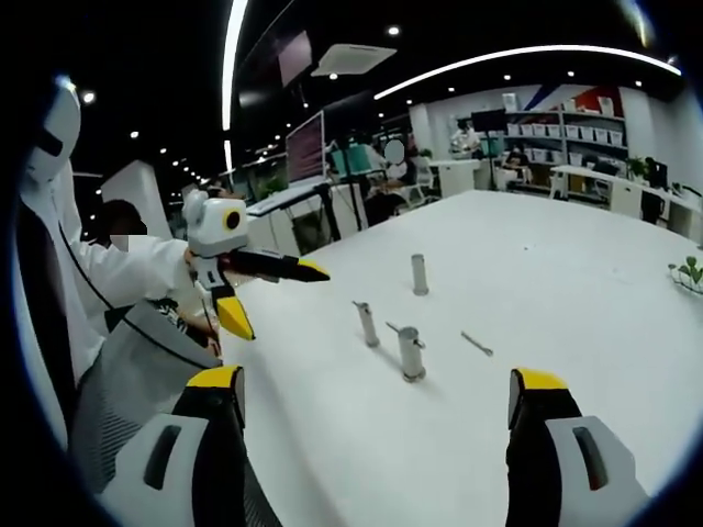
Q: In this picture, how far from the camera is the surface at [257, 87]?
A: ~726 mm
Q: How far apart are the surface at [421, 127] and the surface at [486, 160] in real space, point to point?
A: ~2567 mm
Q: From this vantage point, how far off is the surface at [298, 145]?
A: ~790 mm
